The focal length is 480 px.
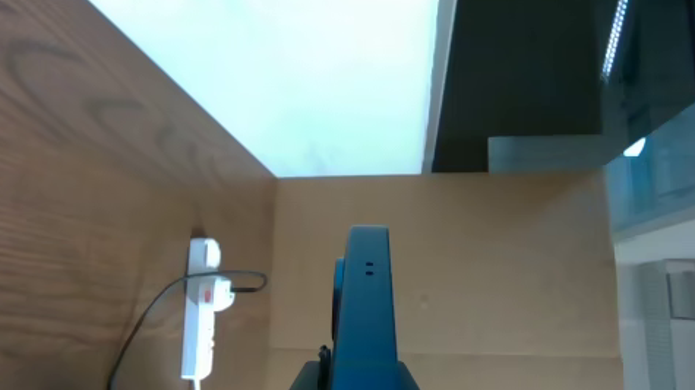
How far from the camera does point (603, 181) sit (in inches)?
40.56

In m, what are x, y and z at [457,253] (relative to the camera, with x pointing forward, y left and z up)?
(1.058, -0.246, -0.132)

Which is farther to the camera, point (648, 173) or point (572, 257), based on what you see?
point (648, 173)

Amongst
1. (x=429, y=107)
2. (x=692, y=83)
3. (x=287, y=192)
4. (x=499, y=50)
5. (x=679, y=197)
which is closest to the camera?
(x=429, y=107)

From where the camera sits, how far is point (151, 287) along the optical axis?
61.3 centimetres

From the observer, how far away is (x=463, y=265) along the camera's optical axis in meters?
1.049

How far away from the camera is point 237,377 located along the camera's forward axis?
0.904 m

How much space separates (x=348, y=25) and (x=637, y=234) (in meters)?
2.482

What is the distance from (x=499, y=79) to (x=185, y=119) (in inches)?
26.66

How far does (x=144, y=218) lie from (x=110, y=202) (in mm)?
71

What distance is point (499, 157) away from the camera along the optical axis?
1.124 m

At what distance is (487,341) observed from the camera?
100.4cm

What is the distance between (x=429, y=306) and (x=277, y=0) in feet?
2.465

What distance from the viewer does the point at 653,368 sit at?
294.4 centimetres

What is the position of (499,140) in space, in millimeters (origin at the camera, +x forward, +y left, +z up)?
(1131, -362, 128)

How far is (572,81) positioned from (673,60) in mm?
1862

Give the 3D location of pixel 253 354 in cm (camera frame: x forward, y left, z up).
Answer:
(99.2, 19.8, -33.7)

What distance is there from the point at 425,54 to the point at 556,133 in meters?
0.594

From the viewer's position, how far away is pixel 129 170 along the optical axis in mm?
573

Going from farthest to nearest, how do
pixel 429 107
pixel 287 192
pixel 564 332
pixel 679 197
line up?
pixel 679 197, pixel 287 192, pixel 564 332, pixel 429 107

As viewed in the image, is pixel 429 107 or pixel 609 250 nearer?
pixel 429 107

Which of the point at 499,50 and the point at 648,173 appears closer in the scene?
the point at 499,50

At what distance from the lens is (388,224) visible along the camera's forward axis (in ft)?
3.626
